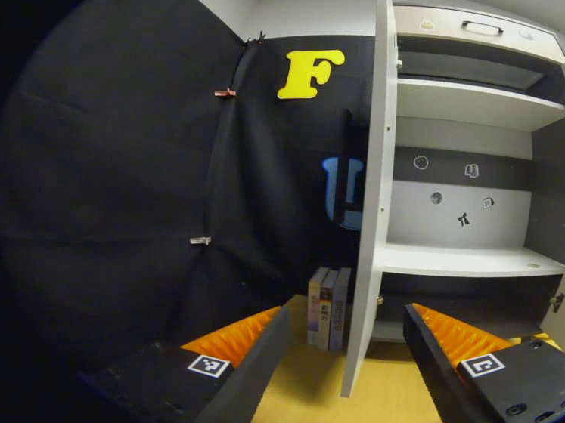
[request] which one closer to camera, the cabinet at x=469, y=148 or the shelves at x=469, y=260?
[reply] the shelves
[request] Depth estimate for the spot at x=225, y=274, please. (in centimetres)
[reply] about 109.5 centimetres
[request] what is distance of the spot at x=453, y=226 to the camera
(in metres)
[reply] about 0.598 metres
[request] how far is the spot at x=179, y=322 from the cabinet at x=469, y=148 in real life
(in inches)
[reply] about 51.8 inches
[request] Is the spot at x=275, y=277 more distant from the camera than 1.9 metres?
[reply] nope
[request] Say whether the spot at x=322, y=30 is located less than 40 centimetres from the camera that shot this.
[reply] nope
